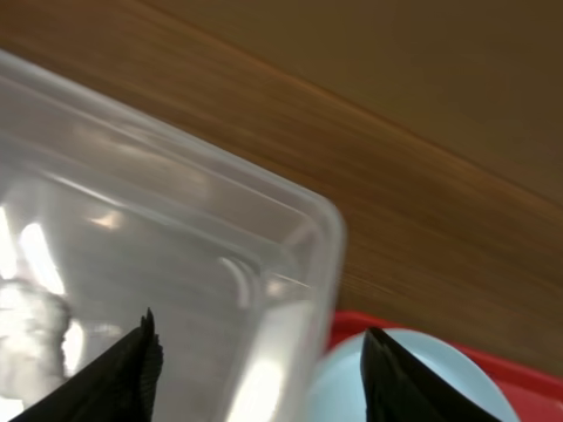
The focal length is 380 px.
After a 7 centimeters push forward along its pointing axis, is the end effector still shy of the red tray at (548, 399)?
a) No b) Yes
b) Yes
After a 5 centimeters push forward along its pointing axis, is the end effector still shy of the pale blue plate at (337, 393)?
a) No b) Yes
b) Yes
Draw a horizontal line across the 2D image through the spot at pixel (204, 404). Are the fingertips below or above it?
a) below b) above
b) above
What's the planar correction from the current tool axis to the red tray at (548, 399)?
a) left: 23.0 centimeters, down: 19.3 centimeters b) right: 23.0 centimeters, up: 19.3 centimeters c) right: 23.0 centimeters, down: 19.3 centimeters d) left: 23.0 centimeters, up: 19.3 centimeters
c) right: 23.0 centimeters, down: 19.3 centimeters
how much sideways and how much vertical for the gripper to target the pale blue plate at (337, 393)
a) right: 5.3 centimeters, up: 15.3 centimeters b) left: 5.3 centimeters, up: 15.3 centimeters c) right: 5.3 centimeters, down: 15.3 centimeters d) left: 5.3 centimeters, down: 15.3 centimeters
c) right: 5.3 centimeters, down: 15.3 centimeters
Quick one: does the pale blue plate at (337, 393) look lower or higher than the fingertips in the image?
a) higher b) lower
b) lower
